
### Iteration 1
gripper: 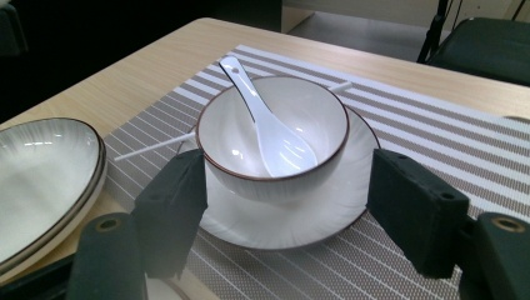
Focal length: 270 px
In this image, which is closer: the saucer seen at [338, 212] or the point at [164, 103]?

the saucer seen at [338, 212]

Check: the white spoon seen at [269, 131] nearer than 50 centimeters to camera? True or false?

true


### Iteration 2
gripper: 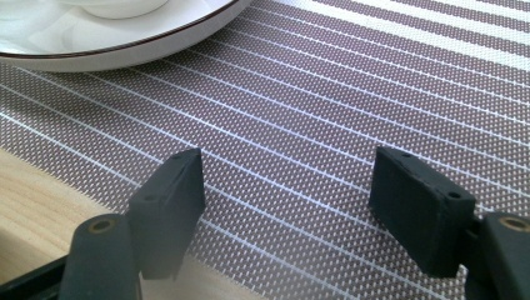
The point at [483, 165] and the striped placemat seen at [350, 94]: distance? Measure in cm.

about 6.4 centimeters

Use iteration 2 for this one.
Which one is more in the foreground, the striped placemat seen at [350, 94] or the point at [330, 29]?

the striped placemat seen at [350, 94]

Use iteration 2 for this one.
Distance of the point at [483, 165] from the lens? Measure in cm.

about 11.4 centimeters

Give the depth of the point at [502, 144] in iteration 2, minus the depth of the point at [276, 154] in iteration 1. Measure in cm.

-11.0 centimeters

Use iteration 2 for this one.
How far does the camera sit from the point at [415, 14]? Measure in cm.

about 16.6 centimeters

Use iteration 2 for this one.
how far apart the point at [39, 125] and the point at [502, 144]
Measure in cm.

about 21.1 centimeters

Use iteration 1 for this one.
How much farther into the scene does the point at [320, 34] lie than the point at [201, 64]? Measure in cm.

about 144.3 centimeters

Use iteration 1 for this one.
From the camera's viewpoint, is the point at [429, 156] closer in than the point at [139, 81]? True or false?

true

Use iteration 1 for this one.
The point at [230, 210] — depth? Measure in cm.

about 23.1 centimeters

